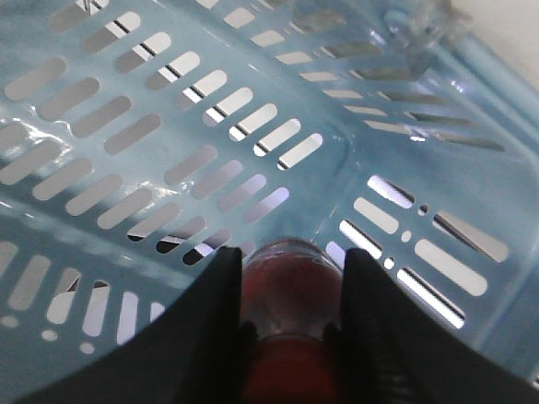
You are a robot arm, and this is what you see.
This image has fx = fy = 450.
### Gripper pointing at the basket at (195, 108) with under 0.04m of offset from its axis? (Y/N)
N

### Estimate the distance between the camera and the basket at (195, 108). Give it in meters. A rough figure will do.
0.27m

